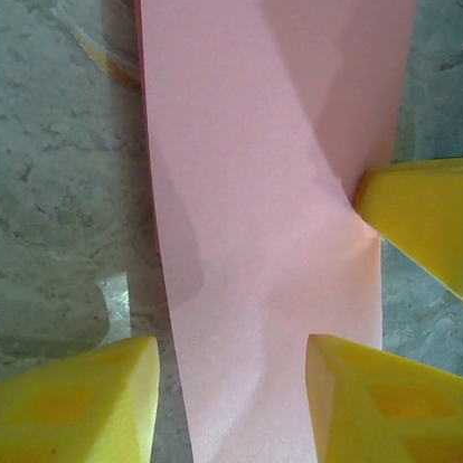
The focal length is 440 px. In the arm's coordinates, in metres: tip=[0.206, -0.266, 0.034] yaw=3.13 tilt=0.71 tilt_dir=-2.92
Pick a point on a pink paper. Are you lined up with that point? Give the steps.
Pink paper: at (275, 27)
Spot straight below the gripper: (176, 318)
Gap right in the picture ≈ 0.030 m
Gap up in the picture ≈ 0.068 m
Picture right, in the arm's axes = (cos(yaw), sin(yaw)) = (cos(3.13), sin(3.13)) = (-1.000, 0.012)
Picture up, in the arm's axes = (-sin(yaw), cos(yaw)) = (-0.012, -1.000)
Move = gap right × picture right + gap up × picture up = 0.030 × (-1.000, 0.012) + 0.068 × (-0.012, -1.000) = (-0.031, -0.068) m
Target = tip + move = (0.206, -0.266) + (-0.031, -0.068) = (0.175, -0.334) m
Distance to move = √((-0.031)² + (-0.068)²) = 0.075 m
Lined up (within 0.02 m)? 0.075 ≥ 0.02, so no
